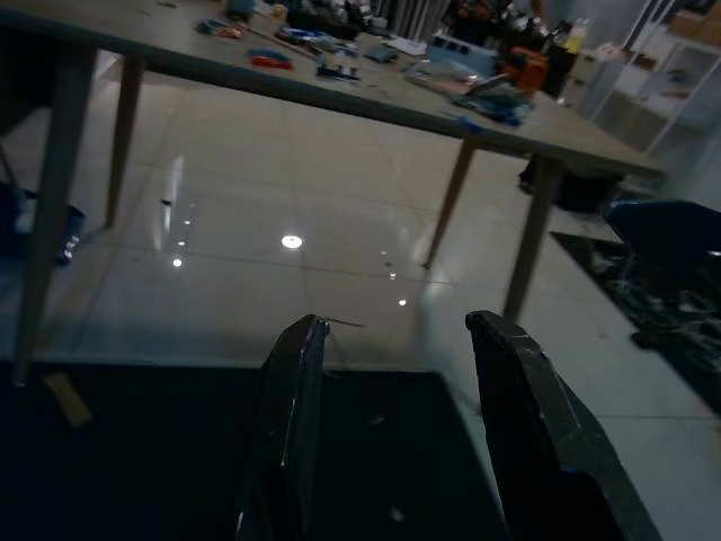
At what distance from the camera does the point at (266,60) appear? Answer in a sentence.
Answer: The camera is 72.1 cm from the point at (266,60).
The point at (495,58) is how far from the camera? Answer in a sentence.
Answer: I'd say 114.2 cm.
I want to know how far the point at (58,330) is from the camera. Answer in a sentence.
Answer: The camera is 102.0 cm from the point at (58,330).
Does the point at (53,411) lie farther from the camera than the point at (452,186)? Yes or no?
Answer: no
